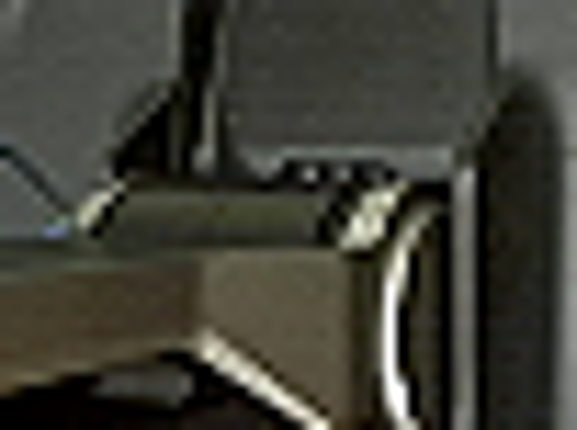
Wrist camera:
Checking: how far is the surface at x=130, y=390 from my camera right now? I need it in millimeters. 370 millimeters
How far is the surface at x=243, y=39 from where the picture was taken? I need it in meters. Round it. 0.60 meters
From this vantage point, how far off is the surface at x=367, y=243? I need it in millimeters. 402 millimeters
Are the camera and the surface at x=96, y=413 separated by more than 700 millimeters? no
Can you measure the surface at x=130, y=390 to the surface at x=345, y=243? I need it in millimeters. 98 millimeters
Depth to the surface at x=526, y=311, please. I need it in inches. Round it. 18 inches
